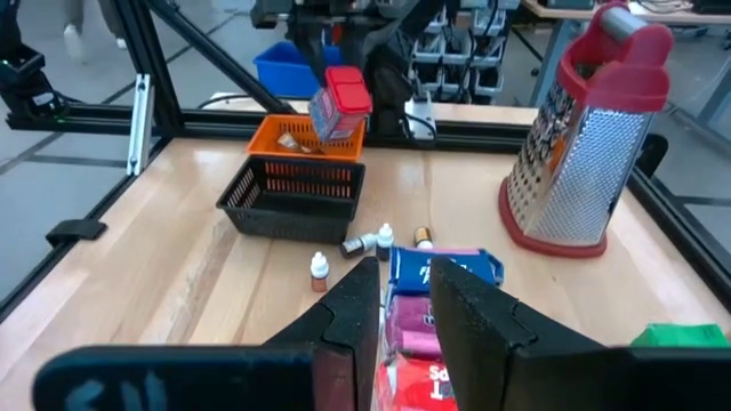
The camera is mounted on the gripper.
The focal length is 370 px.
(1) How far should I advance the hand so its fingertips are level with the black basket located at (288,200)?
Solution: 37.5 centimetres
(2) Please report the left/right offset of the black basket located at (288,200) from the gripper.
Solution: left by 11.7 centimetres
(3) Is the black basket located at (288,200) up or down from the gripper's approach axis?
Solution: down
